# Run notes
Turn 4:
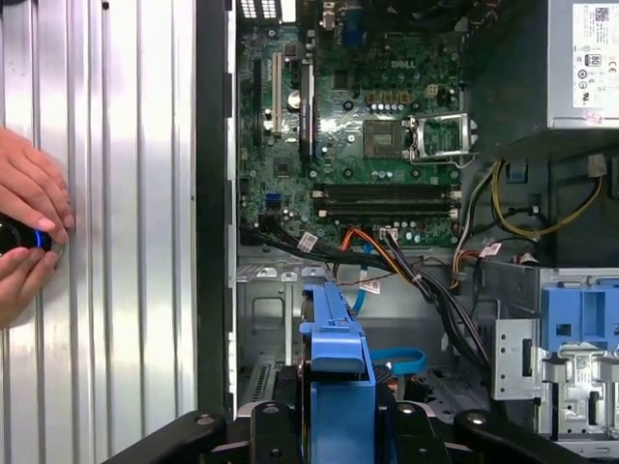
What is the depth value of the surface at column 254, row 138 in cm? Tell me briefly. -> Its depth is about 42.2 cm.
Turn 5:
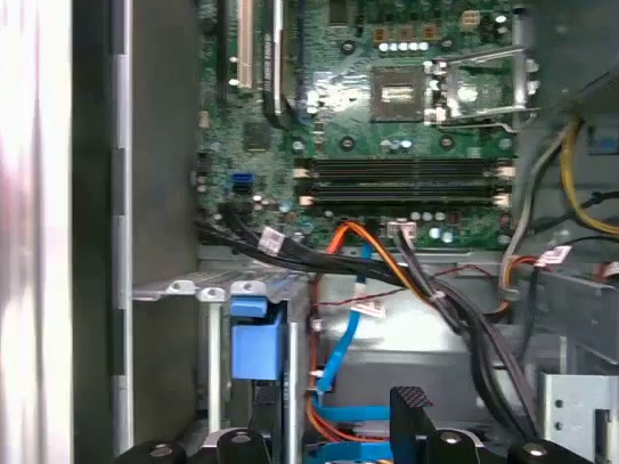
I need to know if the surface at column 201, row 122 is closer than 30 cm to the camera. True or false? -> False
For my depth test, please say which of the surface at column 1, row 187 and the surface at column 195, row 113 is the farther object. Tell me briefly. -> The surface at column 1, row 187 sits farther back.
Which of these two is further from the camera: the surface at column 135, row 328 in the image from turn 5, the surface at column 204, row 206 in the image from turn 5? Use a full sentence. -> The surface at column 204, row 206 in the image from turn 5 is the more distant one.
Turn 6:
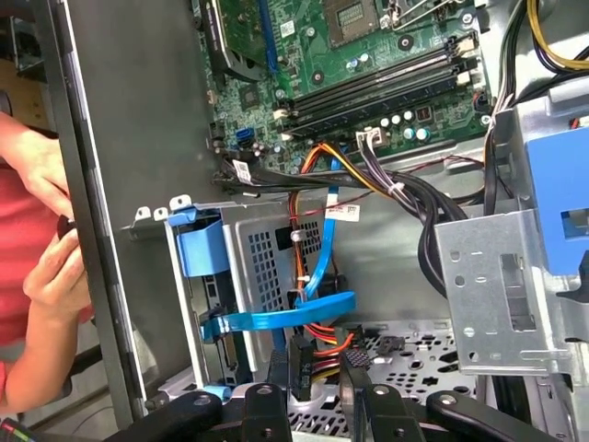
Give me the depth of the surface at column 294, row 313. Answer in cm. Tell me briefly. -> 16.5 cm, roughly.
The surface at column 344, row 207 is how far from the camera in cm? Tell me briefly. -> Somewhere near 27.0 cm.
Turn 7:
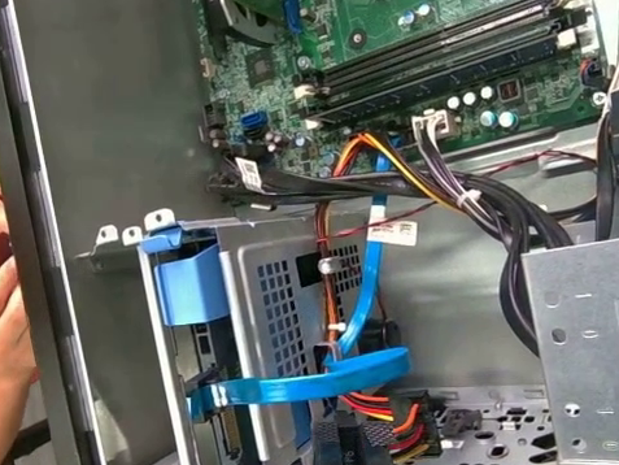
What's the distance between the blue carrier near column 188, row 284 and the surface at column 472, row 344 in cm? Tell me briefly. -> Estimated: 18.5 cm.
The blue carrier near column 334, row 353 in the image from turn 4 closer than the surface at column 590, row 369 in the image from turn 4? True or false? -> True
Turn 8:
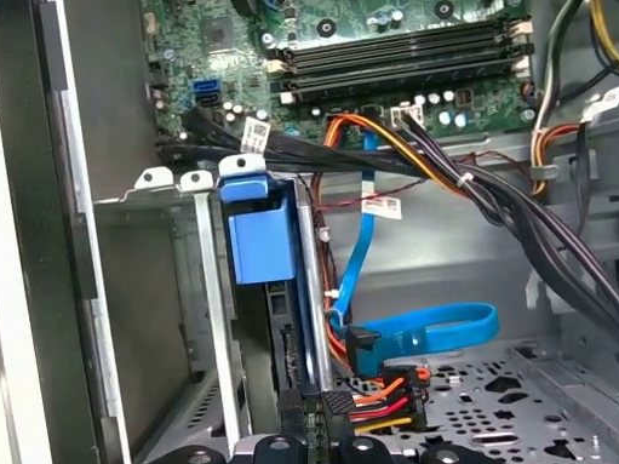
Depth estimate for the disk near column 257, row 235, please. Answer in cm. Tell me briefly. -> Its depth is about 17.8 cm.
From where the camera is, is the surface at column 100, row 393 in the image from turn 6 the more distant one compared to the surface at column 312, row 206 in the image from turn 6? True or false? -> True
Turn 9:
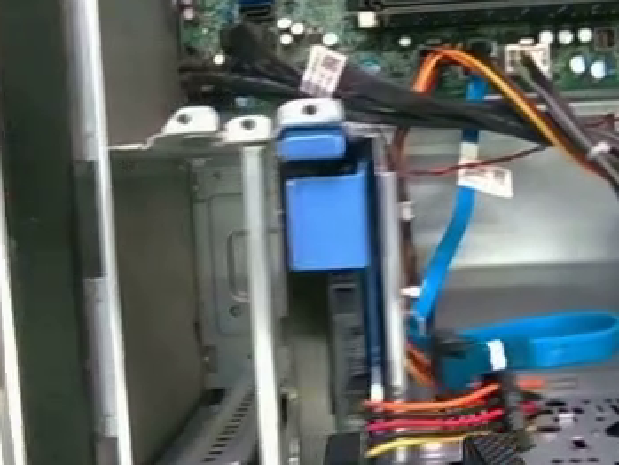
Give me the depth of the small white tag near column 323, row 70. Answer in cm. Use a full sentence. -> The small white tag near column 323, row 70 sits about 26.3 cm away.
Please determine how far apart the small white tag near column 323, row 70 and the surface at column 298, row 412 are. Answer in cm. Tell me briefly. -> The distance is about 12.6 cm.
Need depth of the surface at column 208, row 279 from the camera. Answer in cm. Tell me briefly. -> Approximately 36.5 cm.
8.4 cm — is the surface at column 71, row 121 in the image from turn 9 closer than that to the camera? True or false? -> False
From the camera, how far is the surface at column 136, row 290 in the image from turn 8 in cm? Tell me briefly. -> Depth: 25.1 cm.
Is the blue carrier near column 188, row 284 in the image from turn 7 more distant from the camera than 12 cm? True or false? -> True
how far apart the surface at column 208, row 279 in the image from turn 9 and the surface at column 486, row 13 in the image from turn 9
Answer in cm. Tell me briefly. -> Just about 18.8 cm.
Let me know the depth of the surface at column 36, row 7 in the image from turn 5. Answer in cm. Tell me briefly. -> 40.2 cm.
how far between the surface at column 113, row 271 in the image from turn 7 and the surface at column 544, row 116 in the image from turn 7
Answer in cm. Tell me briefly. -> Straight line: 23.8 cm.
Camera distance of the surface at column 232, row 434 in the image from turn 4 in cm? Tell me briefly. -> Around 10.6 cm.
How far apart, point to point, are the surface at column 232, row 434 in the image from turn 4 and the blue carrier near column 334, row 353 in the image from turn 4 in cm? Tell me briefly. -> That's roughly 3.9 cm.
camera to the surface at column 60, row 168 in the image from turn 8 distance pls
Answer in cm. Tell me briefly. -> Depth: 16.5 cm.
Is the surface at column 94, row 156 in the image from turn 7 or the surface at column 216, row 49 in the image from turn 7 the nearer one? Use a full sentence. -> I'd say the surface at column 94, row 156 in the image from turn 7.
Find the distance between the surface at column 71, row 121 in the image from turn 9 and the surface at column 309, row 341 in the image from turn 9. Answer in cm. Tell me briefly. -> Just about 9.0 cm.
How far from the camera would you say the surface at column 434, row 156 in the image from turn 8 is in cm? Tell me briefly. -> 26.1 cm or so.
